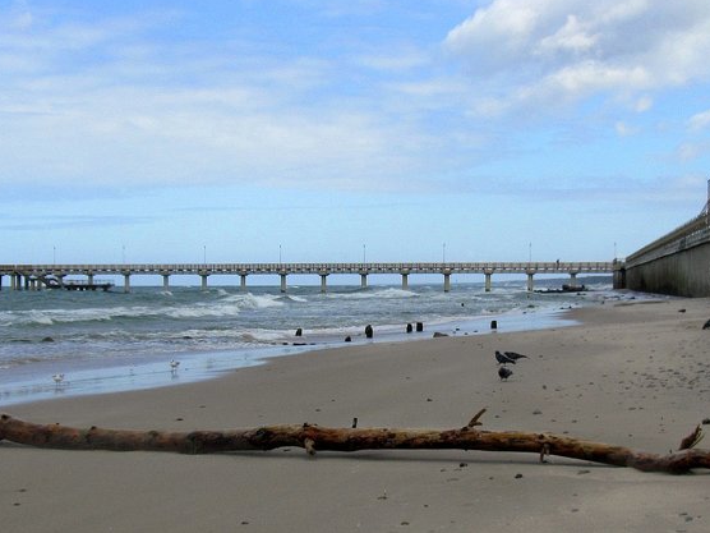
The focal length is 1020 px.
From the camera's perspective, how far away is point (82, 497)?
6149mm

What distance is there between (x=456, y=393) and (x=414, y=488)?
4.71 m

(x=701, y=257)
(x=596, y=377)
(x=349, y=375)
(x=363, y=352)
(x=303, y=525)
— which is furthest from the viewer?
(x=701, y=257)

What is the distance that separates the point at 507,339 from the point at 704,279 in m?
25.8

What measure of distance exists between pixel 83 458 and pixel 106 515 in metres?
2.08

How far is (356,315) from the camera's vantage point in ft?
149

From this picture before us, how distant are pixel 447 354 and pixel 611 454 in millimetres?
9215

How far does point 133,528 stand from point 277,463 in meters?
2.07

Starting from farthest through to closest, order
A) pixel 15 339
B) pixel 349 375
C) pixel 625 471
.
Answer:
pixel 15 339 → pixel 349 375 → pixel 625 471

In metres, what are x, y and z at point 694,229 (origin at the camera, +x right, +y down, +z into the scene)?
(15.27, -1.61, 46.56)

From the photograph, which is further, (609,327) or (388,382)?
(609,327)

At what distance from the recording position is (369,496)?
6.02 m

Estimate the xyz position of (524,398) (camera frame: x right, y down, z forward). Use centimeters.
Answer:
(169, 132, 1015)

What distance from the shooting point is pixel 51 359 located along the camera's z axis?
18734 mm

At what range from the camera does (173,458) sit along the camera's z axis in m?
7.55

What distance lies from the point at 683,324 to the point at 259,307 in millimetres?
45627

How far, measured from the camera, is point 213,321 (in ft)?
130

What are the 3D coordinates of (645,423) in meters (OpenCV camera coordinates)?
(2.36, 1.28, 8.26)

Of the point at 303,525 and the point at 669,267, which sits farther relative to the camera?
the point at 669,267

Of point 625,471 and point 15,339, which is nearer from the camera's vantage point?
point 625,471

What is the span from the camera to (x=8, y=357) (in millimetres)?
19870

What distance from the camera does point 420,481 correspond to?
6461 millimetres

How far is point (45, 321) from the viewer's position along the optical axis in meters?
36.8
